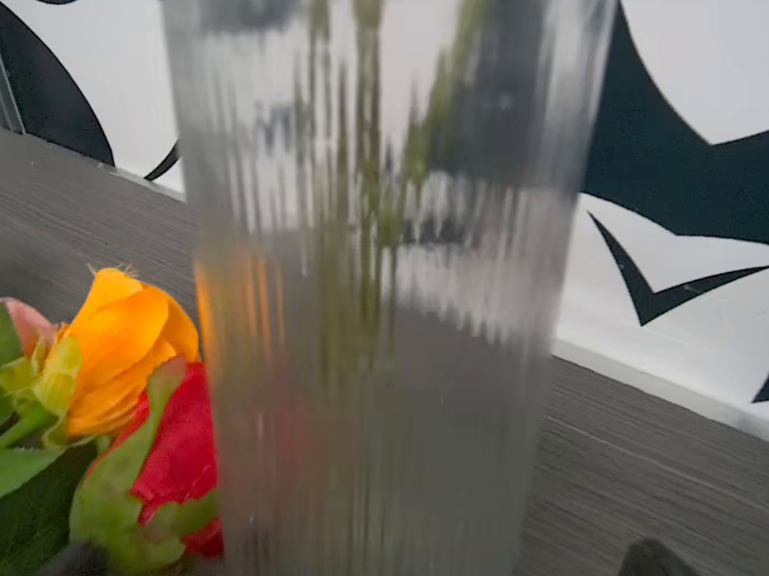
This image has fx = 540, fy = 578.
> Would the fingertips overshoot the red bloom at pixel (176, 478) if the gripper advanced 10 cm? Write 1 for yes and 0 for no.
1
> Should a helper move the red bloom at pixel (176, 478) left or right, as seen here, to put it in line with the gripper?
right
